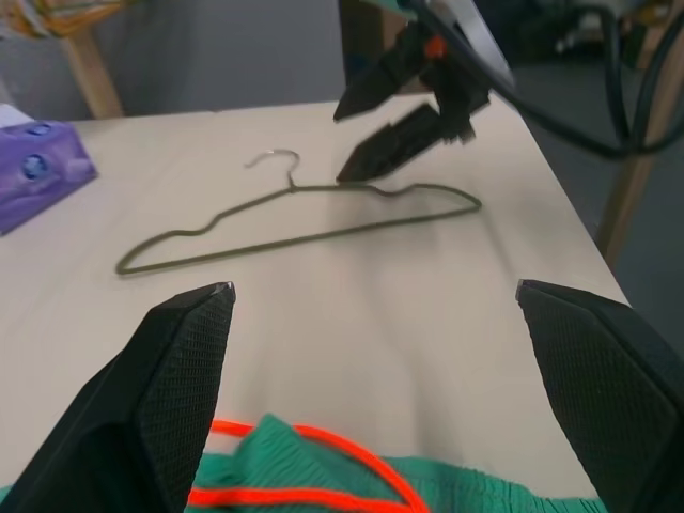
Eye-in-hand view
### Estimate the distance that separates point (191,361) and point (250,483). In millimetres, please. Digits only.
106

### Quick one: depth of point (130,384) in millimetres? Digits only.
63

### What's the camera's distance to point (652,477) in millimetres? Digits only.
61

### Which one is closer to the lens, point (330,403) or point (191,361), in this image?
point (191,361)

### Relative to the camera, is point (556,379) farther off than point (353,295)? Write 1 for yes and 0 for no.
0

